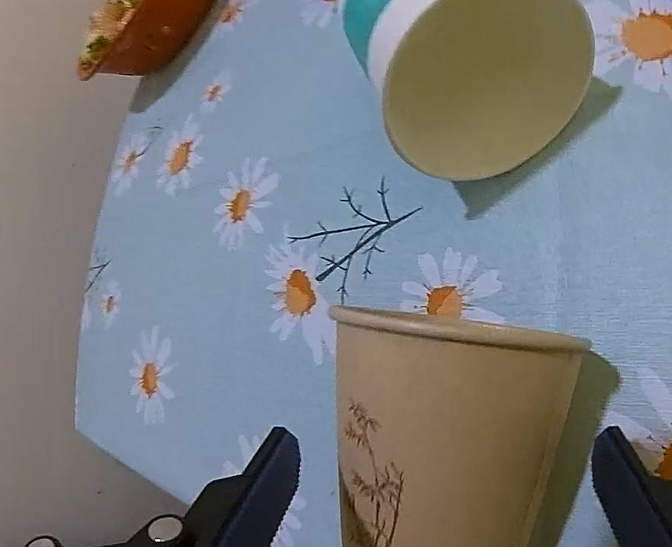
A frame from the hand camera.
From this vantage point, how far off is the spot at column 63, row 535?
I'd estimate 569 mm.
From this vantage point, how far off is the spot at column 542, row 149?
I'd estimate 156 mm.
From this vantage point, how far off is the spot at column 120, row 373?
I'd estimate 334 mm.
